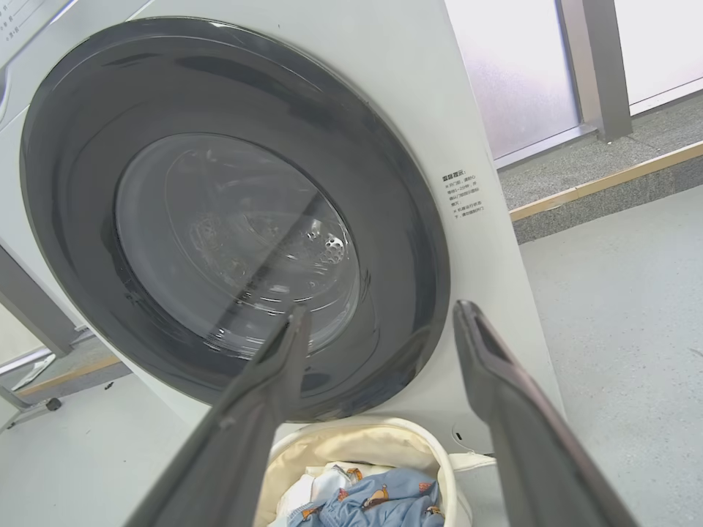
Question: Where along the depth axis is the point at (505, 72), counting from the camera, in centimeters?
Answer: 115.5 cm.

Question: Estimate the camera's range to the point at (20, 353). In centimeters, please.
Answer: The point at (20, 353) sits about 209.1 cm away.

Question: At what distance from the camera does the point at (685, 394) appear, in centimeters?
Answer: 50.6 cm.

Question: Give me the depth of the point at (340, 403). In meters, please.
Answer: It's about 0.481 m away.

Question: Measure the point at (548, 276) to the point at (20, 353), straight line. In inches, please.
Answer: I'd say 105.8 in.

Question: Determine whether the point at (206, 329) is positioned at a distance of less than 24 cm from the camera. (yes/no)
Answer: no

